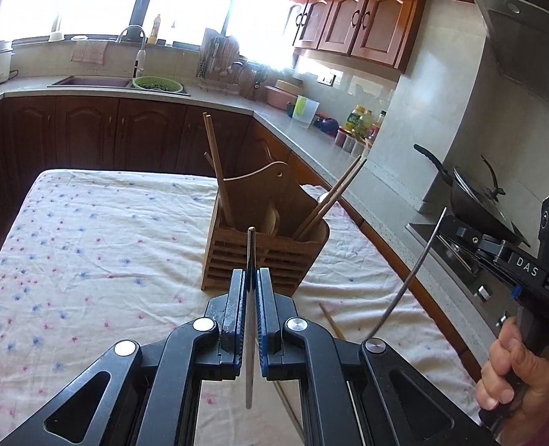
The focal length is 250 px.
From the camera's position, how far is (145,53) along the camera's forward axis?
1220 millimetres

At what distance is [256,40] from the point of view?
5.315 feet

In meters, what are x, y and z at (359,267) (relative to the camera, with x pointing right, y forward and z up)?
(0.183, 0.522, -0.096)

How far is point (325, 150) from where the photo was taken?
102.7 centimetres

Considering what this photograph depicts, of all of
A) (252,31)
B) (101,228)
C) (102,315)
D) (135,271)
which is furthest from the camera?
(252,31)

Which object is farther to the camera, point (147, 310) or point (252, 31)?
point (252, 31)

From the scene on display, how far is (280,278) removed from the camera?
358 mm

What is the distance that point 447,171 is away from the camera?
0.75 m

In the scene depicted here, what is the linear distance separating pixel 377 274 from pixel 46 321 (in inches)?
23.39

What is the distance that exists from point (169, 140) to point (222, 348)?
133.5cm

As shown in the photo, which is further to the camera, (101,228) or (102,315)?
(101,228)

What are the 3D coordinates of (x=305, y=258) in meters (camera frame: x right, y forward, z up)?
(0.042, 0.340, -0.048)

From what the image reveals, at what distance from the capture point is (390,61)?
0.81m

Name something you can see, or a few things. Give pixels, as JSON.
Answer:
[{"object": "wooden holder", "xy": [260, 237]}]

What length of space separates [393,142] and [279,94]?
95.5 cm

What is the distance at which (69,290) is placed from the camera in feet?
0.80

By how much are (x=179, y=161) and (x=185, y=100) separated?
34.6 cm

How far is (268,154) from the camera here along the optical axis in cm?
114.2
